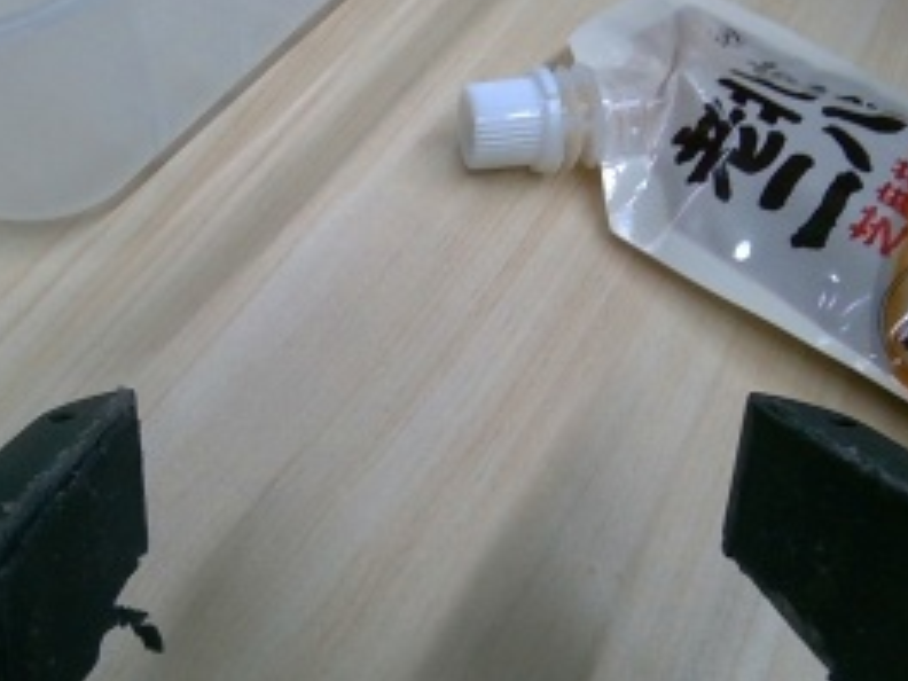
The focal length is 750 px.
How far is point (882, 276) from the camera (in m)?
0.14
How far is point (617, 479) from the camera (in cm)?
13.3
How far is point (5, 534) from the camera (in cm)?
6.3
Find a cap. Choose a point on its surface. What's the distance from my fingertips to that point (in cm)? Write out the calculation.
Where the fingertips would meet: pixel (435, 436), depth ≈ 11.4 cm
Cap: pixel (510, 111), depth ≈ 14.9 cm
Ahead = object depth - fingertip depth = 14.9 - 11.4 = 3.5 cm
Right of the fingertips ≈ 1.8 cm
Down from the fingertips ≈ -6.2 cm
Total distance = √(ahead² + right² + down²) = √(3.5² + 1.8² + (-6.2)²) = 7.3 cm
